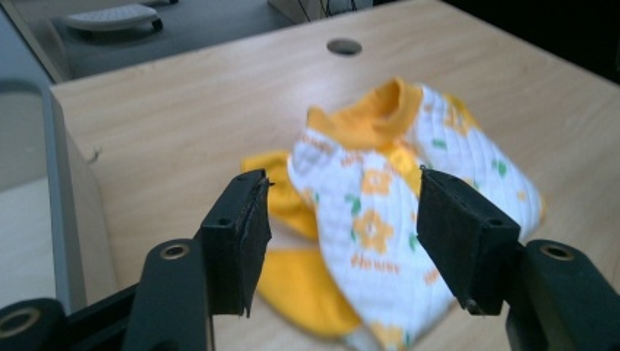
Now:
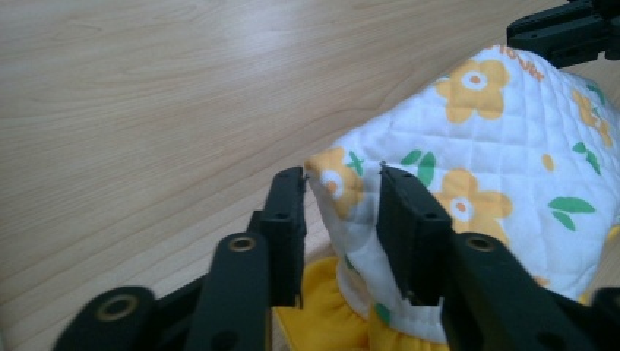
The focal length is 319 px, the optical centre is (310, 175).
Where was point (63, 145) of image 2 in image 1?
hidden
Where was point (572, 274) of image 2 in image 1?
out of view
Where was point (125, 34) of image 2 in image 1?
[224, 156]
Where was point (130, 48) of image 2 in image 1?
[228, 169]
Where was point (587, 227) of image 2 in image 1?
out of view
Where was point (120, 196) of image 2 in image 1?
hidden
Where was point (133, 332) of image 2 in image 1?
on the gripper
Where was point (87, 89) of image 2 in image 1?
[198, 207]
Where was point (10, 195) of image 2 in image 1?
hidden
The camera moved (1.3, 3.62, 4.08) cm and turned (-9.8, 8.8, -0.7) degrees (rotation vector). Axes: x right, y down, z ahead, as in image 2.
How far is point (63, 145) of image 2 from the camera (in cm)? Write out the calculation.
Match in image 1: hidden, so can't triangulate
Estimated depth ≈ 17.9 cm
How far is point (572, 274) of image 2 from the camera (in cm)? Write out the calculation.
Match in image 1: out of view, so can't triangulate
Estimated depth ≈ 8.4 cm
